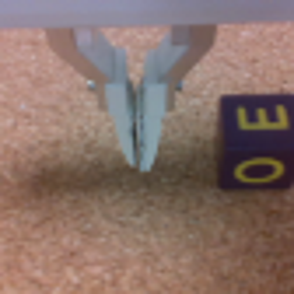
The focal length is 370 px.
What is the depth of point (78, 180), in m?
0.20
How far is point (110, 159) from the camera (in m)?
0.20
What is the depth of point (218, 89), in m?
0.23
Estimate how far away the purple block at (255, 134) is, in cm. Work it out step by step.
Physical size ≈ 4.3 cm
Endpoints: (255, 96), (255, 187)
Size in pixels = 187 - 96 = 91 px
Distance from the camera = focal length × physical size / size in pixels = 370 × 4.3 / 91 = 17.5 cm
